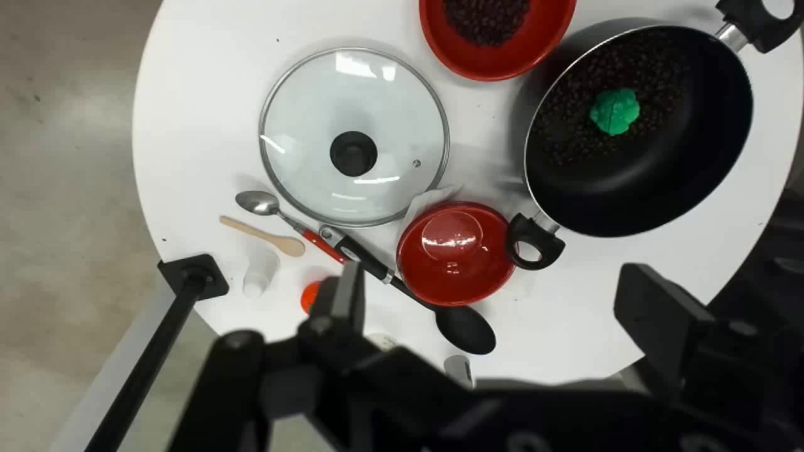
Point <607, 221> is 6.2 centimeters above the tabletop.
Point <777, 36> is 10.6 centimeters above the tabletop.
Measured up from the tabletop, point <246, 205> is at 2.2 centimeters.
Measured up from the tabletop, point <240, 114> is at 0.0 centimeters.
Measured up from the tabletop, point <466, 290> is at 5.5 centimeters.
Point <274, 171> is 0.0 centimeters above the tabletop.
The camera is 58.2 centimeters above the tabletop.
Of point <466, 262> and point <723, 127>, point <723, 127> is higher.
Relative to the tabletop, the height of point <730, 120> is 6.5 centimeters.
